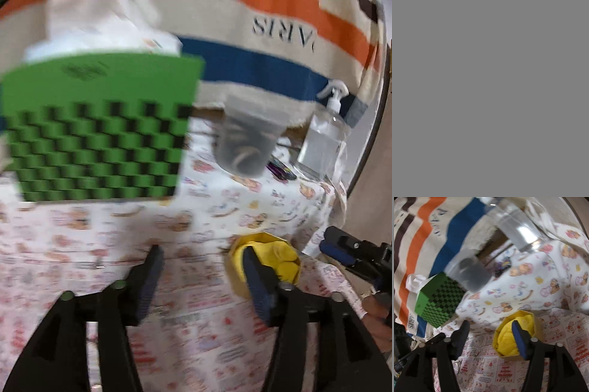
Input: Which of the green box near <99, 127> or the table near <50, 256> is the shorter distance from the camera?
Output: The green box.
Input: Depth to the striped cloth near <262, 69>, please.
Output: 0.223 m.
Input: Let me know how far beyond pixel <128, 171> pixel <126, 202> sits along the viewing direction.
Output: 0.043 m.
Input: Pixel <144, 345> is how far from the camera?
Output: 0.161 m.
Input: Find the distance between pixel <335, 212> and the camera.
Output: 0.358 m.
